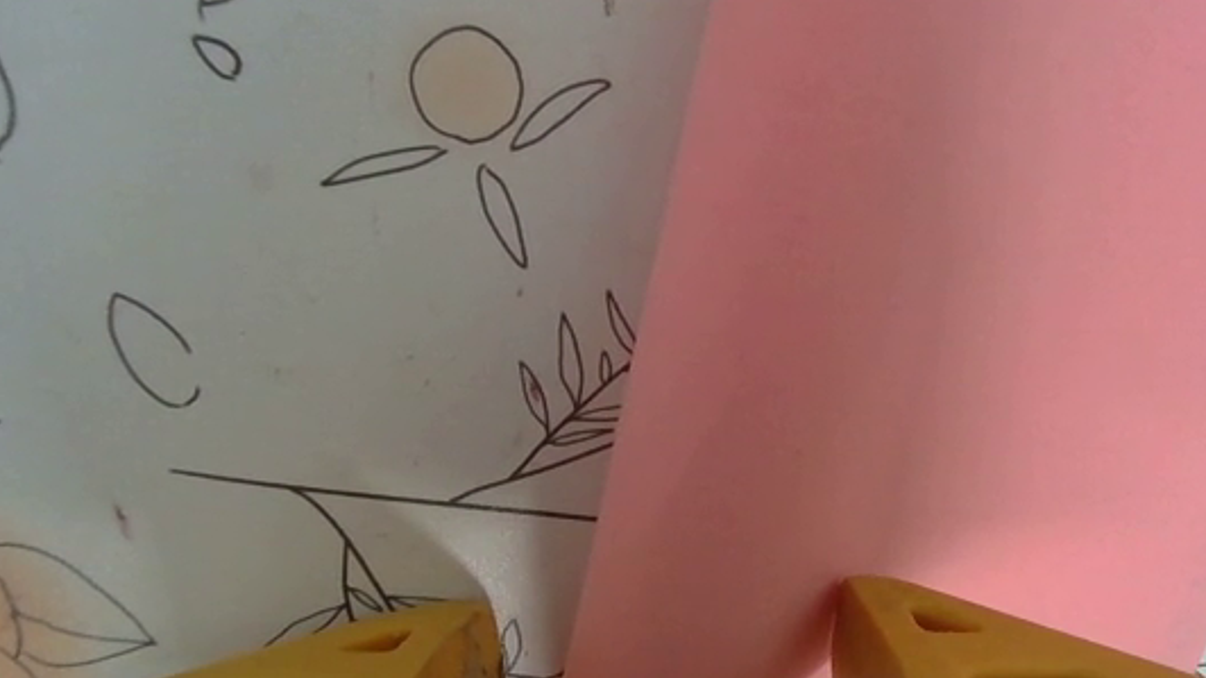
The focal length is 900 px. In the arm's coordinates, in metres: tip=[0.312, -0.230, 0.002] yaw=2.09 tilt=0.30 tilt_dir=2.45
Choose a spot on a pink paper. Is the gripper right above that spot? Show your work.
Pink paper: at (1005, 309)
Spot straight below the gripper: (652, 620)
Offset right in the image: about 0.038 m
Offset up in the image: about 0.031 m
Image right, in the arm's axes = (cos(yaw), sin(yaw)) = (cos(2.09), sin(2.09)) = (-0.496, 0.868)
Image up, in the arm's axes = (-sin(yaw), cos(yaw)) = (-0.868, -0.496)
Move = offset right * image right + offset up * image up = 0.038 * (-0.496, 0.868) + 0.031 * (-0.868, -0.496) = (-0.046, 0.018) m
Target = tip + move = (0.312, -0.230) + (-0.046, 0.018) = (0.266, -0.212) m
Distance to move = sqrt((-0.046)^2 + 0.018^2) = 0.049 m
Lined up (within 0.02 m)? 0.049 >= 0.02, so no
